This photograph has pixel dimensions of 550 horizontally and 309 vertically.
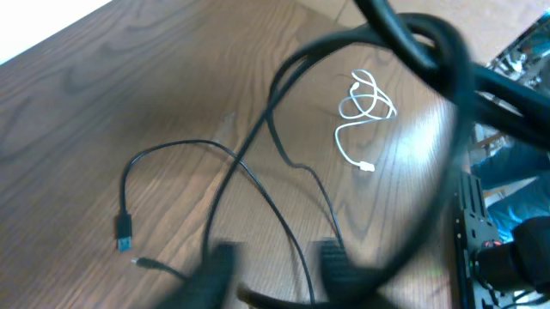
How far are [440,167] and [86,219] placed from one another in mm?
606

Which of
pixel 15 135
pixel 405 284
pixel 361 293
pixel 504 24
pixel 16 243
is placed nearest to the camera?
pixel 361 293

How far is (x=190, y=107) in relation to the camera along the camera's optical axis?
0.446 m

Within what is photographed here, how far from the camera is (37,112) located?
0.362 m

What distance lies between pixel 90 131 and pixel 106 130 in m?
0.018

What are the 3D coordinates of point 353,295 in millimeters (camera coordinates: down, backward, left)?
(30, -60, -16)

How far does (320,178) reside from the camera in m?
0.452

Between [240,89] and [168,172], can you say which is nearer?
[168,172]

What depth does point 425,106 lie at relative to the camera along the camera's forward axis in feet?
2.218

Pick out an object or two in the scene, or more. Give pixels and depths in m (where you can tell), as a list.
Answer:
- blue-tipped USB plug (125,231): 0.315 m
- small plug (142,262): 0.309 m
- white cable (365,104)

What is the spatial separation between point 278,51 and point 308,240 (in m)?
0.408

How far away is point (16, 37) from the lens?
15.22 inches

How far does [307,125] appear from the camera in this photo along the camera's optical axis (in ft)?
1.669

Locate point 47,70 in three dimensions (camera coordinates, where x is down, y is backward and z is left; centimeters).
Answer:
(-12.2, -40.0, 33.2)

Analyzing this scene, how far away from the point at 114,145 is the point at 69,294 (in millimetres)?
181

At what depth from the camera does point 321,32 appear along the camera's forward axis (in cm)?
70.8

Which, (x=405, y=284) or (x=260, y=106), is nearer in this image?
(x=405, y=284)

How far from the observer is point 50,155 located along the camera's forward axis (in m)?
0.338
